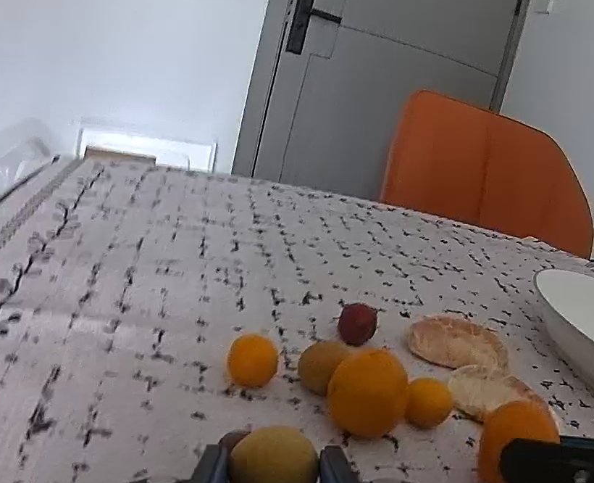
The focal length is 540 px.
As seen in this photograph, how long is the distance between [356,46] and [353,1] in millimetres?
160

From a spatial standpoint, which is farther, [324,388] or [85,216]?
[85,216]

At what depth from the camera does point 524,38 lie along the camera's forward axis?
177.8 centimetres

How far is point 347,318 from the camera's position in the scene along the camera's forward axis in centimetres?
30.8

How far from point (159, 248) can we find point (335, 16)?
1.558 metres

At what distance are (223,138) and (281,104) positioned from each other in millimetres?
229

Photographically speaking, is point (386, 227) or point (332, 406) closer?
point (332, 406)

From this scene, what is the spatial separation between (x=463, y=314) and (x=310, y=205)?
226 mm

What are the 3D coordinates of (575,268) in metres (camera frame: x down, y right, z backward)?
(0.023, 0.352, -0.618)

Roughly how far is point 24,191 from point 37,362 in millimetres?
260

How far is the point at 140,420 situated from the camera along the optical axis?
7.99 inches

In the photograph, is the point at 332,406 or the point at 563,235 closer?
the point at 332,406

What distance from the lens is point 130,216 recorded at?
41.8cm

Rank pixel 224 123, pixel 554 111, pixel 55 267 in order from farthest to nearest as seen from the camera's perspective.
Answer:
pixel 224 123, pixel 554 111, pixel 55 267

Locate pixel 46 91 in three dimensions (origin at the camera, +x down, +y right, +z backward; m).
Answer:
(-0.541, -0.840, -1.661)

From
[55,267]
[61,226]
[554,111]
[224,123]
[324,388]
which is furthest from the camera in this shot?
[224,123]

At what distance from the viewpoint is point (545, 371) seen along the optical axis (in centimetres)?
33.6

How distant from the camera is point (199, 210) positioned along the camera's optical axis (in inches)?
18.42

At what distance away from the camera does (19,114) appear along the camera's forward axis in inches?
65.78

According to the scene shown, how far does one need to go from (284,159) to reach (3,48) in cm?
107.1

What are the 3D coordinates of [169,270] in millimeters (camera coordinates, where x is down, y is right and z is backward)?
(17, -80, -333)

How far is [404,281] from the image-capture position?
1.335 ft

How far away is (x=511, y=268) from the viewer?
0.528m
